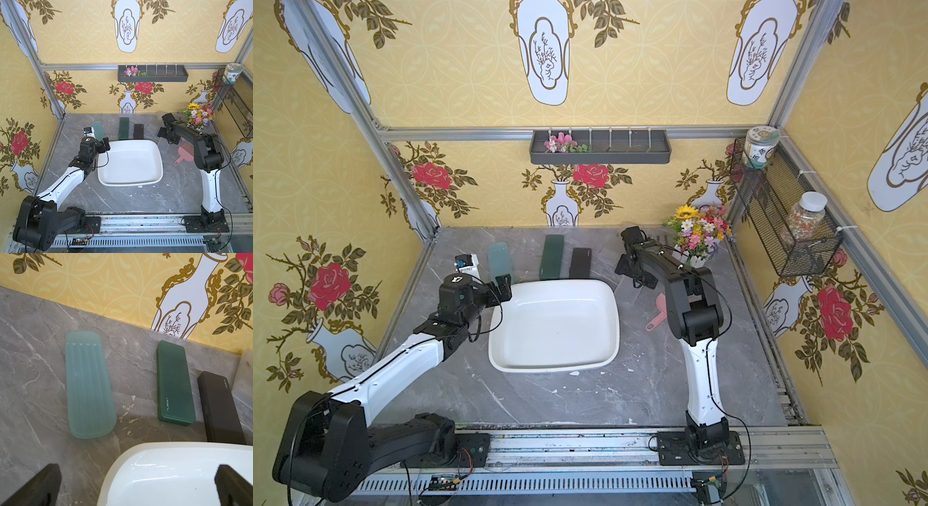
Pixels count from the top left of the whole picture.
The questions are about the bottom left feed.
Input: Give me the range from the camera to the dark green case at (175, 384).
1) 174 millimetres
2) 349 millimetres
Output: 2
Input: Gripper pointing at the dark green case at (175, 384) with under 49 millimetres of offset from its axis?
1) Yes
2) No
Output: 2
Input: Compute the lateral displacement of the pale teal case at (89, 385) from the center of the fingertips.
1) 87 millimetres left
2) 87 millimetres right
Output: 1
Input: Gripper needs to go left or right to reach the black case at (221, 408)?
1) left
2) right
Output: 2
Input: After going 120 millimetres forward, am I still short of the black case at (221, 408)?
1) Yes
2) No
Output: 1
